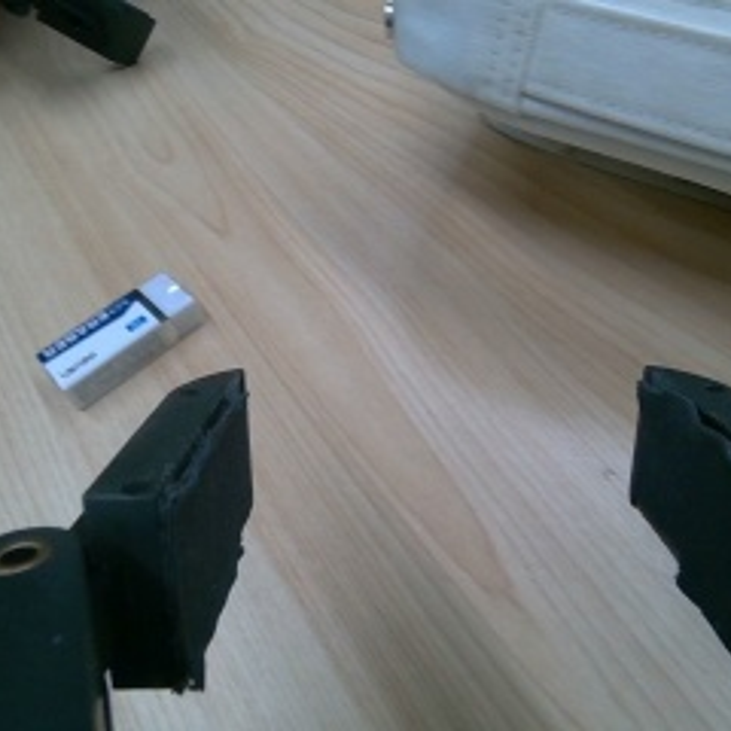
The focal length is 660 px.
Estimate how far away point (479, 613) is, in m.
0.14
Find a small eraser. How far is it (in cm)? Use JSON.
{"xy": [123, 336], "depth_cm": 18.0}
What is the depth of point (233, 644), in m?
0.14
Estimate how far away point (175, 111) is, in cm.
26.1
